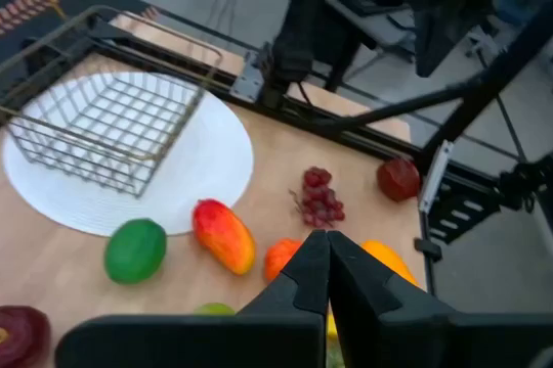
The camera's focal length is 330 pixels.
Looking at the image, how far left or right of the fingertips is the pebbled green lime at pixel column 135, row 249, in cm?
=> Should be 20 centimetres to the left.
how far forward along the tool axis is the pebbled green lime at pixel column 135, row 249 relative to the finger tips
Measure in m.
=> 0.24 metres.
